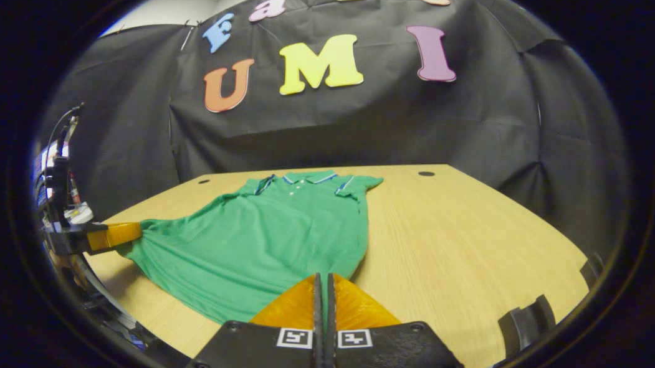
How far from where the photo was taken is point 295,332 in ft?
0.203

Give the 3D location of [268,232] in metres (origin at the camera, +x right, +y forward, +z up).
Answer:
(-0.099, 0.316, -0.092)

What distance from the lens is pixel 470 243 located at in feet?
0.736

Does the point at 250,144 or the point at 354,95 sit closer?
the point at 354,95

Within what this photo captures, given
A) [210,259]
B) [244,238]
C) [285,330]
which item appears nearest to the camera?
[285,330]

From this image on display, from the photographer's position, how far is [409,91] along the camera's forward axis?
0.627 m

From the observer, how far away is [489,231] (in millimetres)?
236

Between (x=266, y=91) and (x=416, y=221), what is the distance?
81.8 cm

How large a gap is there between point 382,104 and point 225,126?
0.702m

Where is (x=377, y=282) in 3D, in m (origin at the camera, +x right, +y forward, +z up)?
(0.056, 0.193, -0.125)

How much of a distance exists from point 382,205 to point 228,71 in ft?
3.293

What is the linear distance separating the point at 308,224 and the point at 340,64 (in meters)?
0.710

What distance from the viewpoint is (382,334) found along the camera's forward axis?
0.058 m

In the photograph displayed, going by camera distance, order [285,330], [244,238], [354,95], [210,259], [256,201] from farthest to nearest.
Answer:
[354,95], [256,201], [244,238], [210,259], [285,330]

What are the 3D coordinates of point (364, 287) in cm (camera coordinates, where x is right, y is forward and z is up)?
(4.1, 18.7, -12.8)

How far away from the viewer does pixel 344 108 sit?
0.708 meters

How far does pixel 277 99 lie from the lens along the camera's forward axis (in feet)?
2.488

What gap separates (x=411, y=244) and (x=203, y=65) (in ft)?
4.258

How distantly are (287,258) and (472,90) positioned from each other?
86.3 centimetres

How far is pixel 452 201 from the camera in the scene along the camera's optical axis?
0.367m

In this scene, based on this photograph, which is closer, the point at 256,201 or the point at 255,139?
the point at 256,201

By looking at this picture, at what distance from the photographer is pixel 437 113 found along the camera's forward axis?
62.5 centimetres

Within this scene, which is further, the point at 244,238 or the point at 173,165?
the point at 173,165
